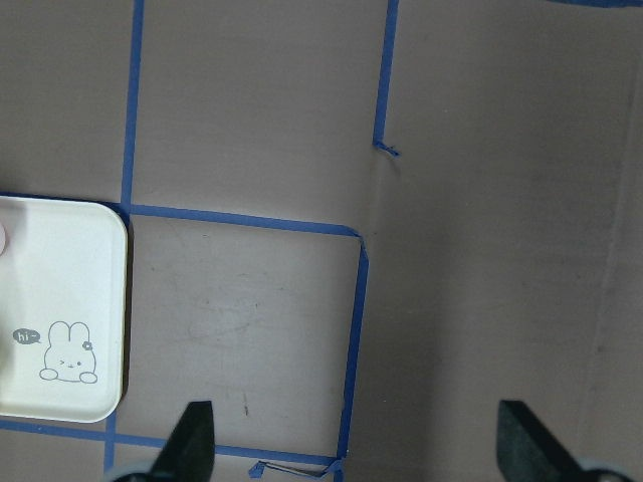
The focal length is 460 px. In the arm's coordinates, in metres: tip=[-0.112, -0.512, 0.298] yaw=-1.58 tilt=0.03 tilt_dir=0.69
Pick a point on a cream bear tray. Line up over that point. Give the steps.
Cream bear tray: pixel (63, 258)
Going straight down, the gripper lands at: (343, 275)
Gap right in the picture ~ -0.279 m
Gap up in the picture ~ 0.020 m
Picture right, in the arm's axes = (cos(yaw), sin(yaw)) = (cos(-1.58), sin(-1.58)) = (-0.009, -1.000)
Picture up, in the arm's axes = (-sin(yaw), cos(yaw)) = (1.000, -0.009)
Move = gap right * picture right + gap up * picture up = -0.279 * (-0.009, -1.000) + 0.020 * (1.000, -0.009) = (0.023, 0.279) m
Goal = tip + move = (-0.112, -0.512) + (0.023, 0.279) = (-0.089, -0.233) m
Distance to move = sqrt(0.023**2 + 0.279**2) = 0.280 m
Lined up before moving (within 0.02 m)? 0.280 >= 0.02, so no
